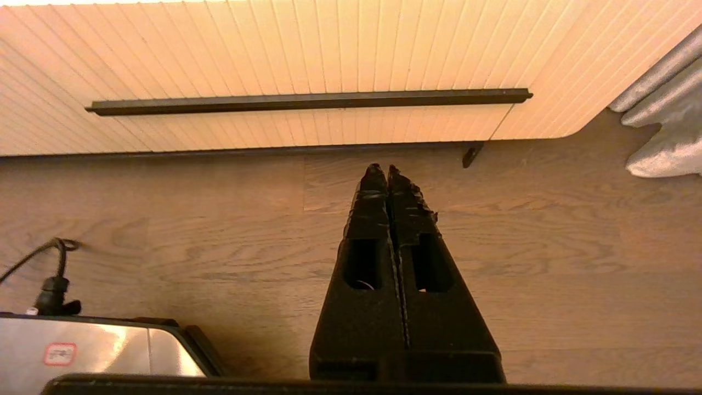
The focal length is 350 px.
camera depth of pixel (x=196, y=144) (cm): 60.4
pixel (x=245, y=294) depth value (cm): 62.2
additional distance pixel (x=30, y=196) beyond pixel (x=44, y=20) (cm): 34.0
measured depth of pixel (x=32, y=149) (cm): 59.0
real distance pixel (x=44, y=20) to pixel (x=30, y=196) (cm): 50.7
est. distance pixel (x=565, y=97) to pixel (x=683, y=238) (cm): 40.7
